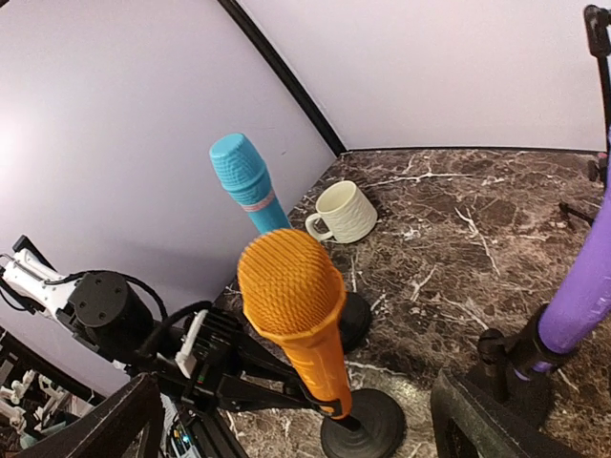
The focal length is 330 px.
In terms of distance to the camera, which is greater: the surface at (152, 149) or the microphone at (301, 309)?
The surface at (152, 149).

What's the camera's distance to the surface at (239, 100), in cm?
81.3cm.

Quick one: depth of the surface at (136, 367), in cm?
28.4cm.

Compute the depth of the surface at (24, 268) in camera coordinates. Give it in cm.
34.7cm.

Of the surface at (285, 95) and the surface at (124, 436), which one is farther from the camera?
The surface at (285, 95).

How far off is the surface at (236, 403) from whoever took this picture, in cm?
26.1cm.

